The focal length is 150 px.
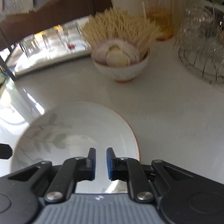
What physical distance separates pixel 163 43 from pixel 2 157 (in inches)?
18.10

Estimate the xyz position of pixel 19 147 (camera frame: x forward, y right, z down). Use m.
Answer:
(0.184, -0.129, 0.049)

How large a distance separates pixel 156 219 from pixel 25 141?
0.202 m

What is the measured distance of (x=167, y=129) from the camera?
24.7 centimetres

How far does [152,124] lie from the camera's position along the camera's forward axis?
0.258 meters

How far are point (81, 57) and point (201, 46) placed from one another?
306 millimetres

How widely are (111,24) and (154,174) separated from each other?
288 millimetres

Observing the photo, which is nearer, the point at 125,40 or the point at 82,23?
the point at 125,40

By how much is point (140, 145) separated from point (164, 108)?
0.086 metres

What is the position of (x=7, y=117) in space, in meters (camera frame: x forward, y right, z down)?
(0.319, -0.259, 0.013)

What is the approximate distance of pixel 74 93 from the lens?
32.7cm

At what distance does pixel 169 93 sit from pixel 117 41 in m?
0.143

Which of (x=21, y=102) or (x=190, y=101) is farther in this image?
(x=21, y=102)

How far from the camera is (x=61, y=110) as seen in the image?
206 millimetres

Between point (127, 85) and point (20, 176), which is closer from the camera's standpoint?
point (20, 176)

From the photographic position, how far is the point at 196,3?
1.061 feet

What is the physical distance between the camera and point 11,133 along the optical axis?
0.288m

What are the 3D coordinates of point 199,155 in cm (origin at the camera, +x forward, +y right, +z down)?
(21.1, 14.1, 6.8)

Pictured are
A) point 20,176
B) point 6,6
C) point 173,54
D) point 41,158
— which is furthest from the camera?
point 173,54

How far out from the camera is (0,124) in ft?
1.013

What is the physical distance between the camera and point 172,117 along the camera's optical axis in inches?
10.21

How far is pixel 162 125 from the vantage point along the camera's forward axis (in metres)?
0.253

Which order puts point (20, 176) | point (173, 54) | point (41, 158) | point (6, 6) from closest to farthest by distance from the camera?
point (20, 176) → point (41, 158) → point (6, 6) → point (173, 54)
